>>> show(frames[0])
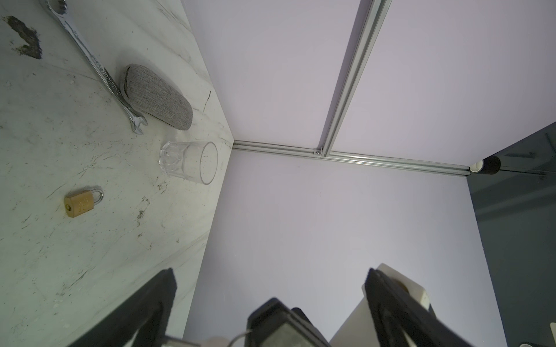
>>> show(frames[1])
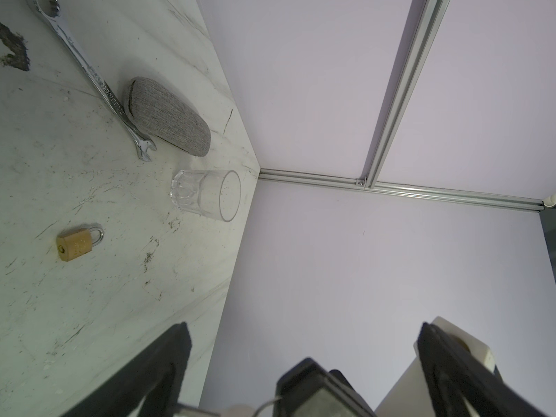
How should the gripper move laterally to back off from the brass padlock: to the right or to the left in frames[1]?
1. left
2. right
2
